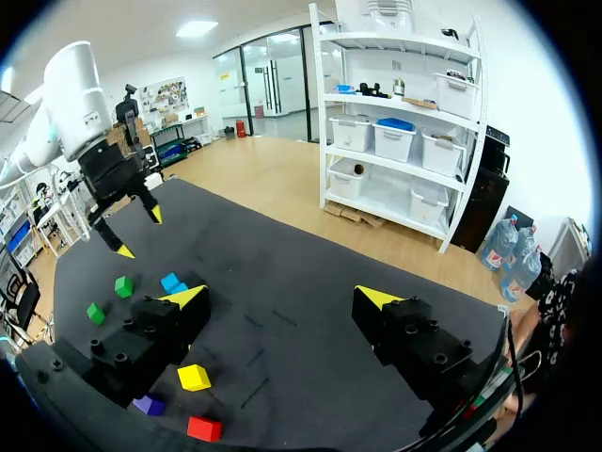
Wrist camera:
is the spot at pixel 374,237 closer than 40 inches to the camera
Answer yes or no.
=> No
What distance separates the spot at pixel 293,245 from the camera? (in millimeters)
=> About 393 millimeters from the camera.
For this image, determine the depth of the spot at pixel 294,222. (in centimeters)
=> Looks like 161.7 centimeters.
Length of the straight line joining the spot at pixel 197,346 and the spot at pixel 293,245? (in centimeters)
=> About 25.9 centimeters, straight-line.
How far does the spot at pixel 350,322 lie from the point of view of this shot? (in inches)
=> The depth is 10.0 inches.
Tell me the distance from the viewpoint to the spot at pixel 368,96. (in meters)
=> It's 1.034 meters away.
